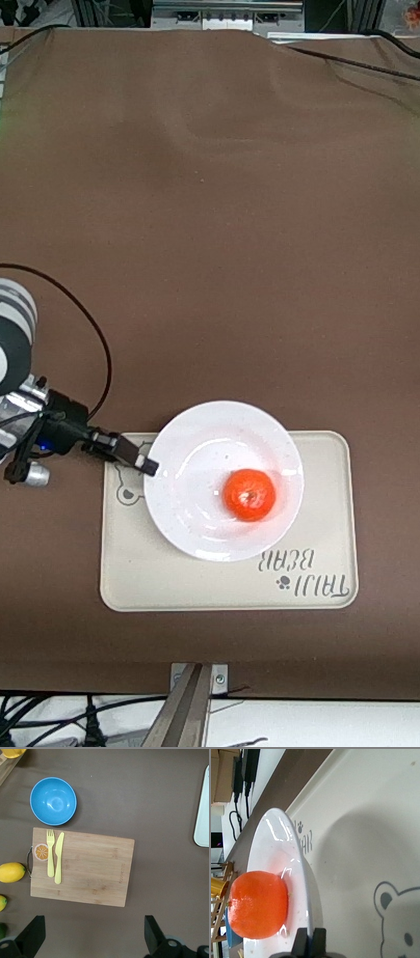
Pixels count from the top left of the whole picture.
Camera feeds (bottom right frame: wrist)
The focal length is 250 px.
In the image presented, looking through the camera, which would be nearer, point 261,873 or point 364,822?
point 364,822

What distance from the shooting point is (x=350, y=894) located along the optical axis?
26.0 cm

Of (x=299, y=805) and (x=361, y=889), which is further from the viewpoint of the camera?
(x=299, y=805)

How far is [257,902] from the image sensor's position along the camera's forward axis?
23.7 centimetres

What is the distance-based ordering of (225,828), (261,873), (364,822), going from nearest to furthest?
(364,822)
(261,873)
(225,828)

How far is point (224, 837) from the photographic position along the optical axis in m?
1.187

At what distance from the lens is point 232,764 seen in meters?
0.774

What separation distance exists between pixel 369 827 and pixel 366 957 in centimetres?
12.8

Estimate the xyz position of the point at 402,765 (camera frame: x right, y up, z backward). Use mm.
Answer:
(69, 69, -190)

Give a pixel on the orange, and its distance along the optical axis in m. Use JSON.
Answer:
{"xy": [259, 904], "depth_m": 0.237}

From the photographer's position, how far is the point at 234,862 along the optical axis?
0.932 m

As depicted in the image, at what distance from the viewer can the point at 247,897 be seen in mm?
236

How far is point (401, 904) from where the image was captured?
0.644ft

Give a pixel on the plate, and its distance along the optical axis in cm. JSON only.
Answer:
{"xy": [291, 860], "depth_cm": 24.0}

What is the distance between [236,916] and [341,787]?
169mm

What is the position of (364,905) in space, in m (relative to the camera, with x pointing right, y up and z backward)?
(0.048, -0.052, -0.239)

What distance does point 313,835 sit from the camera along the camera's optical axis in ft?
1.086

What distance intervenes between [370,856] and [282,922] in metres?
0.110

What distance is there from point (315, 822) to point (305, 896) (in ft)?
0.603
